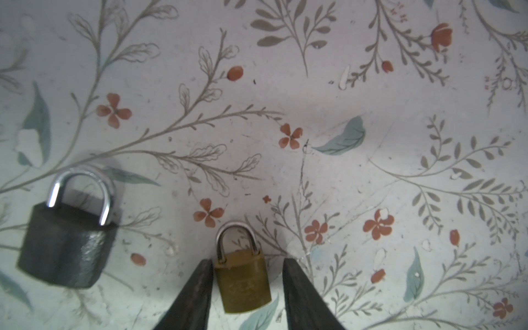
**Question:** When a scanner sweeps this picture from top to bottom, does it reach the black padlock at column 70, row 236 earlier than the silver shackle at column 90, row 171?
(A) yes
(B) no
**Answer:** B

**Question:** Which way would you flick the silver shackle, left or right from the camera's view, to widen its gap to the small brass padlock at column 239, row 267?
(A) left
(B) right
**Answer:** A

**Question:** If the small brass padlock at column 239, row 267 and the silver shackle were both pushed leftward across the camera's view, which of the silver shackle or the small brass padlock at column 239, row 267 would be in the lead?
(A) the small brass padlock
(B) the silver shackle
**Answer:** B

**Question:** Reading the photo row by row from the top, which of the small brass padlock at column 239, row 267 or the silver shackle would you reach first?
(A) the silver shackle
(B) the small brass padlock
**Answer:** A

